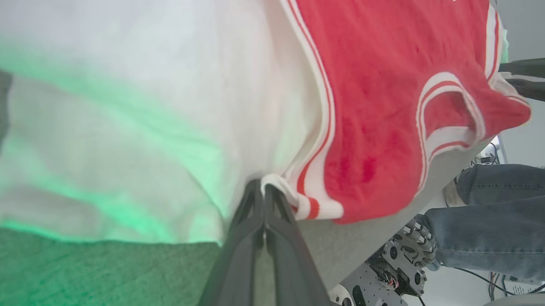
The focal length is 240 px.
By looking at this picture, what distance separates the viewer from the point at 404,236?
552 mm

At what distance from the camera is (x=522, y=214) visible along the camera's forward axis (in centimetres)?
54.8

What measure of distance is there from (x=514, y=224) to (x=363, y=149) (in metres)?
0.68

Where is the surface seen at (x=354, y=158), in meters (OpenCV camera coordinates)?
(0.047, 0.003, 0.138)

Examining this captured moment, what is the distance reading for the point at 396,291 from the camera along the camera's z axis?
498 millimetres

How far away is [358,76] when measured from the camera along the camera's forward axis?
0.14 metres

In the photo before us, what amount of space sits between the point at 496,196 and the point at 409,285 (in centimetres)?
71.1

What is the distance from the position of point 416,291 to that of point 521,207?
350 mm

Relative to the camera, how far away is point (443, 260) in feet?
2.12

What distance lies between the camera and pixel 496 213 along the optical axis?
587 mm

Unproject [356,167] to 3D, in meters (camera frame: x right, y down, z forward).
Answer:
(0.048, 0.008, 0.137)

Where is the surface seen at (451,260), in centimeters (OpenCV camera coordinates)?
(48.6, 29.3, 62.8)

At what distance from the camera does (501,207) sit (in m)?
0.60

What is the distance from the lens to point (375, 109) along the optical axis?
0.15 meters

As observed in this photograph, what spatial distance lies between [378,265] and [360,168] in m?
0.45

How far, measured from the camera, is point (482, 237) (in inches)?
22.42

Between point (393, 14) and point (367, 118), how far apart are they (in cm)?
7.9
